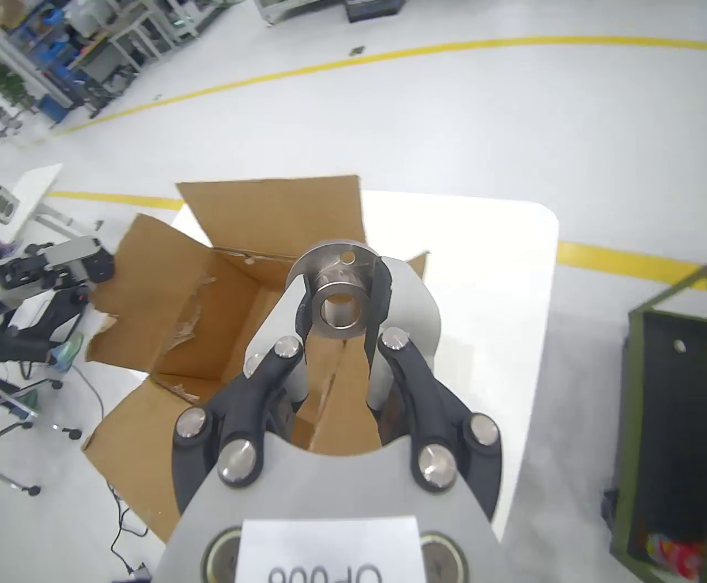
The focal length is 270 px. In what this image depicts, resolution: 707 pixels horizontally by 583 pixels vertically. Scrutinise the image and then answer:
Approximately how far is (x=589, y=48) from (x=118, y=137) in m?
4.386

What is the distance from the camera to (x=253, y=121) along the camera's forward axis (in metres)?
2.079

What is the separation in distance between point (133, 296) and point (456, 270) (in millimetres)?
514

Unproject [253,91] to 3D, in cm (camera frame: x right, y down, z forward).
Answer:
(-82.3, -162.5, 227.5)

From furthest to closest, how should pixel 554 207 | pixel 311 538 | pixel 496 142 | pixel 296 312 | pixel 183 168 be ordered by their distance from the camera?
pixel 183 168
pixel 496 142
pixel 554 207
pixel 296 312
pixel 311 538

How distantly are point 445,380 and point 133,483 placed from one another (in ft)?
1.382

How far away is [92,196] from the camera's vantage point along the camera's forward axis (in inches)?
99.69

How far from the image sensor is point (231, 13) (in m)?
3.514

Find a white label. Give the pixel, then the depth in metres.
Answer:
(331,543), 0.043 metres

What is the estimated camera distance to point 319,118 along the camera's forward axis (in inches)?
71.64

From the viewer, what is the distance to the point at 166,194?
2067 millimetres

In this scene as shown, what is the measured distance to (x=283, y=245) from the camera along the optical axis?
1.238 ft

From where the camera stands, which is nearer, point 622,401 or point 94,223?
point 622,401

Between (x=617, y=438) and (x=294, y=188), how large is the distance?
3.775 feet

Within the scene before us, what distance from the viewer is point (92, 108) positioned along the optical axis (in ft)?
12.129

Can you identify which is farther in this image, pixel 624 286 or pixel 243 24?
pixel 243 24

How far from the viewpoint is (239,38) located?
293.9 cm

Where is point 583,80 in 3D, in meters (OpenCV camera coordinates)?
(1.253, -1.042, 1.277)

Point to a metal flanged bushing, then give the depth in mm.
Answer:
(337,310), 135 mm
